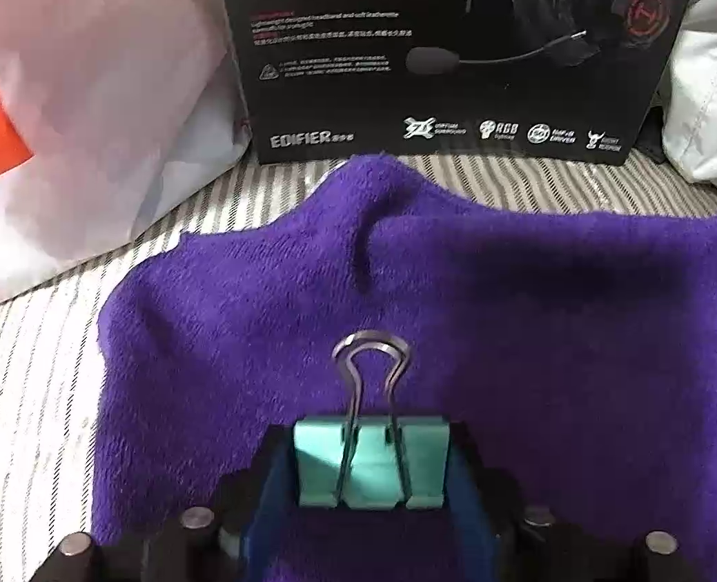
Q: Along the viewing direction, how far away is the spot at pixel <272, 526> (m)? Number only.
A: 0.080
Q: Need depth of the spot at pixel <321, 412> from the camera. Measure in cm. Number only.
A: 12.8
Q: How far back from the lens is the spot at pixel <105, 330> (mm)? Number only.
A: 116
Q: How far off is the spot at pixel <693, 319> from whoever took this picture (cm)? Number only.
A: 14.0
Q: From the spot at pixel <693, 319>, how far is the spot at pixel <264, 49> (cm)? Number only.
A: 21.4
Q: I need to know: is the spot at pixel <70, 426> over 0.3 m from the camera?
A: no
